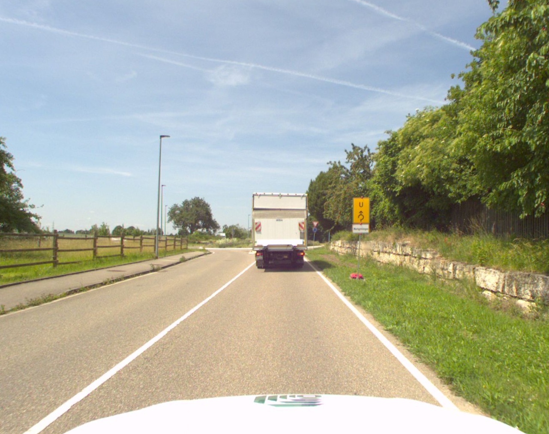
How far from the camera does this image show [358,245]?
27587 mm

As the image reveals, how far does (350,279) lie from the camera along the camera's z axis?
47.4 ft

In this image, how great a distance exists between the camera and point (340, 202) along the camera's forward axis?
2765 cm

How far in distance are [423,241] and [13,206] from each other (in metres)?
22.9

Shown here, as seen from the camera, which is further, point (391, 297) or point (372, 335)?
point (391, 297)

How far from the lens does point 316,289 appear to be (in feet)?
41.1

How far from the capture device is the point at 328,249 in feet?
140

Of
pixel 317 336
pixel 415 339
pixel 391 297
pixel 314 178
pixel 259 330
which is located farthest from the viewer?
pixel 314 178

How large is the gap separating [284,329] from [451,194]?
11.9 meters

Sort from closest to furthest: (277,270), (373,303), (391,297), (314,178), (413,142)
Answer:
(373,303), (391,297), (413,142), (277,270), (314,178)

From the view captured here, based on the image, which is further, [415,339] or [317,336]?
[317,336]

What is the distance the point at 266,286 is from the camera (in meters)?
13.5

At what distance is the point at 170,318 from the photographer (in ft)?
26.9

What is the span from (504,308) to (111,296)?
32.0 ft

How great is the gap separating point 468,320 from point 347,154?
22.3 meters

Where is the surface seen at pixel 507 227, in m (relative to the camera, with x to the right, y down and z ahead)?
(7.64, 0.33, 13.46)

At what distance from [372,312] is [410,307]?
0.96 m

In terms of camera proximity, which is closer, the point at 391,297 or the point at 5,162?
the point at 391,297

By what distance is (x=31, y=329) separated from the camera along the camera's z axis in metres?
7.21

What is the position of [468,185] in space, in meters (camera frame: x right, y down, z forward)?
(6.73, -1.05, 14.31)

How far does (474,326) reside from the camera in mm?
7121

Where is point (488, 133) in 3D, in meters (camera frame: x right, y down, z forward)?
(4.76, -1.81, 9.20)

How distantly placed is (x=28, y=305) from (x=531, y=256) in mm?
11291
